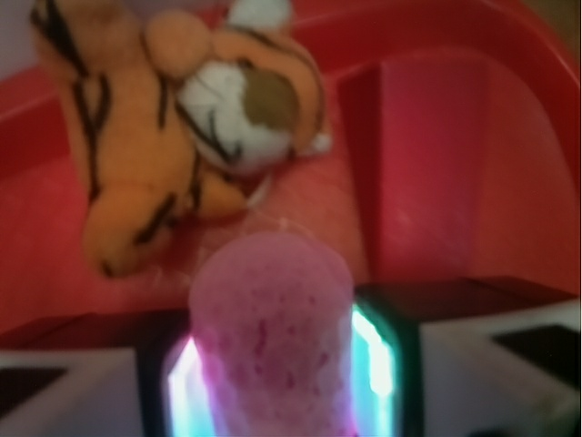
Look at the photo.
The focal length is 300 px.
Judging by eye, the point at 396,248 is 7.7 centimeters from the camera.
The estimated distance from the point at 394,217 to the point at 36,142 is 9.3 centimeters.
The picture puts the point at 36,142 at a depth of 7.2 centimeters.
In the real scene, the point at 38,149 and the point at 69,169 are separated by 0.9 centimeters, point to point.
